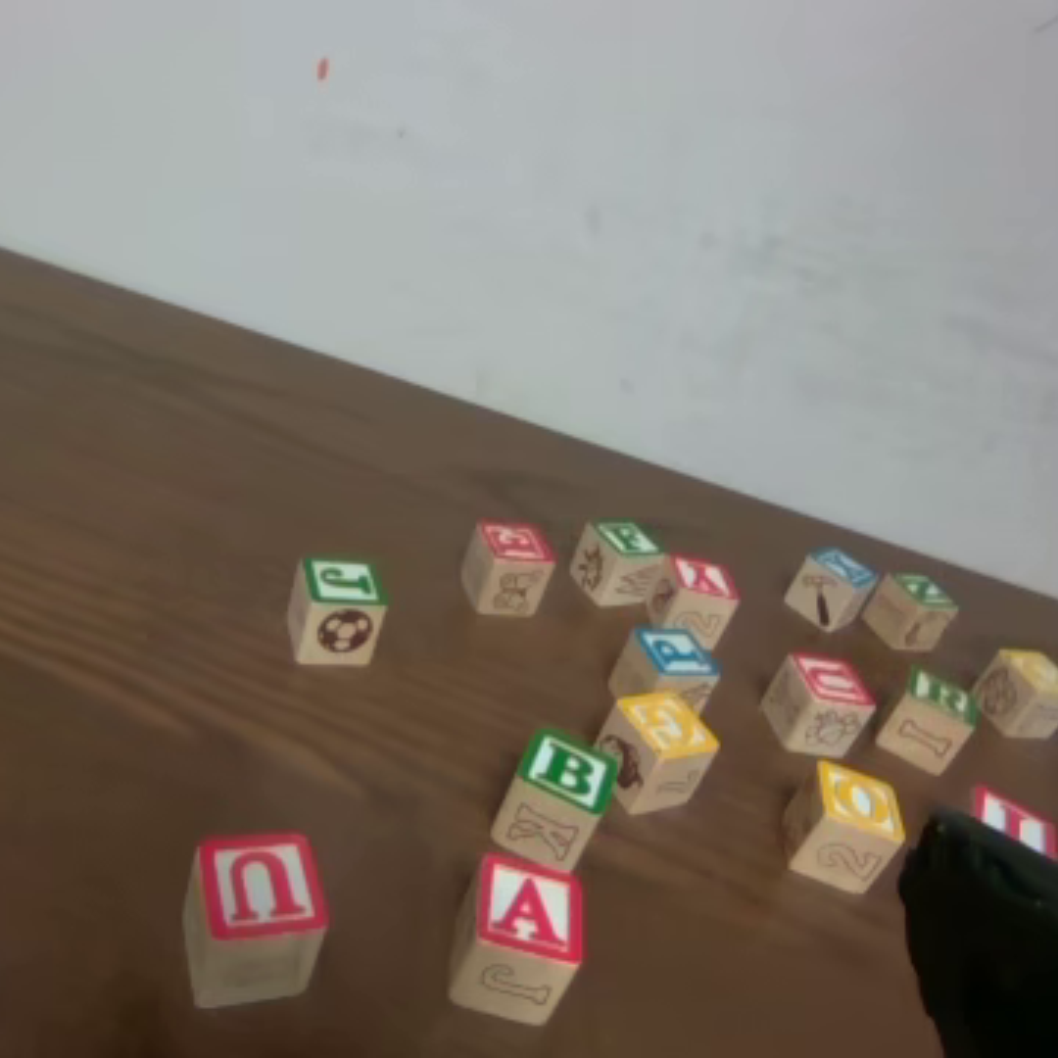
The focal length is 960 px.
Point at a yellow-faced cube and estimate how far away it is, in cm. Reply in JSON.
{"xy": [844, 827], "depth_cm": 33.3}
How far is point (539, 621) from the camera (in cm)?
43.9
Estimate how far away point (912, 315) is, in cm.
55.5
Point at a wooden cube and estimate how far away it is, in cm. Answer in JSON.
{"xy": [257, 921], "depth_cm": 24.0}
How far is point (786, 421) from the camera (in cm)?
59.9
